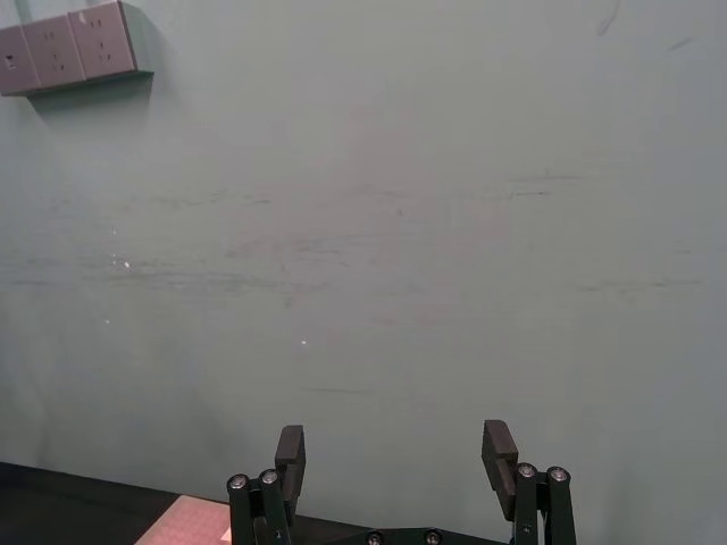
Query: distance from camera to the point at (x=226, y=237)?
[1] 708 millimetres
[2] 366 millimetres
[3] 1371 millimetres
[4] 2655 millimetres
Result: 1
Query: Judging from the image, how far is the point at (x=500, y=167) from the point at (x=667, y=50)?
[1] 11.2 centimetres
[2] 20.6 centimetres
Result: 2
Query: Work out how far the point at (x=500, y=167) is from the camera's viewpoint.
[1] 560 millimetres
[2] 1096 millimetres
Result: 1
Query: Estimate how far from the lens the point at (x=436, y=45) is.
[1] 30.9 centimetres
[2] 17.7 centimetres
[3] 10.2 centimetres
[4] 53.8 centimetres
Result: 4
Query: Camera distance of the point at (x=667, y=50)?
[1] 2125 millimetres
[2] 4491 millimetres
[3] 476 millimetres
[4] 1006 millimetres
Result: 3
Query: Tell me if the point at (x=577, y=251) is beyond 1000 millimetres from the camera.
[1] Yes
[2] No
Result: 2
